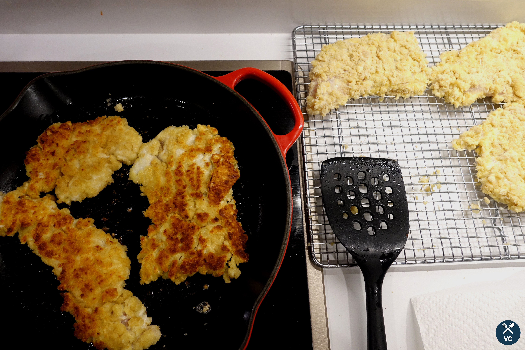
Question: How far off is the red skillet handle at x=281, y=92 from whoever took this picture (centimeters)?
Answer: 35.1 cm

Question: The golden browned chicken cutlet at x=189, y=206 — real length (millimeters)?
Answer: 140 mm

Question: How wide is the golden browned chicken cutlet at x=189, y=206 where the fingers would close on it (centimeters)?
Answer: 8.4 cm

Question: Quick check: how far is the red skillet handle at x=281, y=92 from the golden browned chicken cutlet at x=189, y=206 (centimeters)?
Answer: 14.0 cm

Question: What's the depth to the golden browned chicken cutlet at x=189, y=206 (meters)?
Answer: 0.345 m

